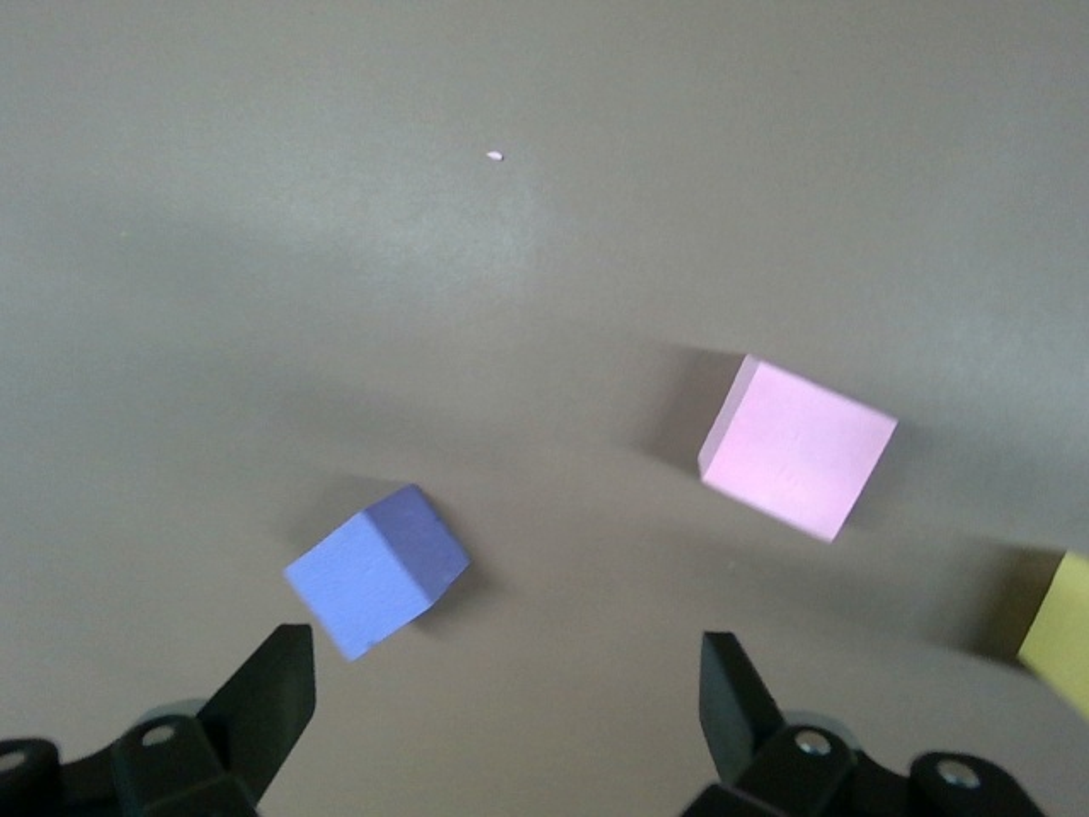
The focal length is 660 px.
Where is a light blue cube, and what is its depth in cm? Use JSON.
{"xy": [395, 557], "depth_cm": 32.7}
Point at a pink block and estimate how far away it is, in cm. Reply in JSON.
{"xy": [792, 450], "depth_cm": 28.8}
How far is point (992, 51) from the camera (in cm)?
30.4
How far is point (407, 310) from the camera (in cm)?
37.1
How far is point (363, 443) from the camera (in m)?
0.387
